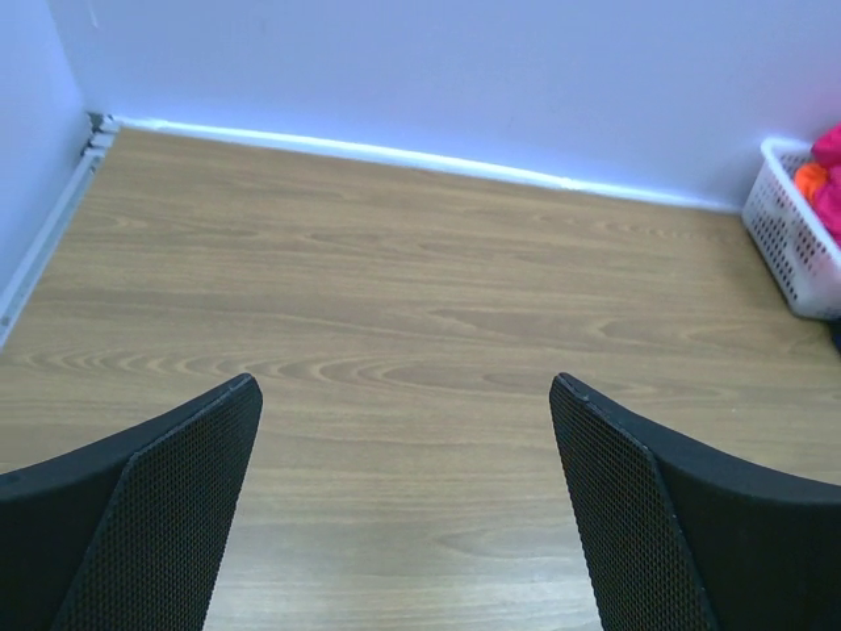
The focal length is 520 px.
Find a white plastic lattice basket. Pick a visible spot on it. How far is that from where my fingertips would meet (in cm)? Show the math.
Where the fingertips would meet: pixel (401, 386), depth: about 14.9 cm
White plastic lattice basket: pixel (795, 243), depth: about 62.2 cm
Ahead = object depth - fingertip depth = 62.2 - 14.9 = 47.3 cm
Right of the fingertips: about 46.1 cm
Down from the fingertips: about -11.4 cm
Straight-line distance = sqrt(ahead^2 + right^2 + down^2) = sqrt(47.3^2 + 46.1^2 + (-11.4)^2) = 67.0 cm
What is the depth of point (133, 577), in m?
0.086
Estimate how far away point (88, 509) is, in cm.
7.5
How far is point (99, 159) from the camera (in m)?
0.586
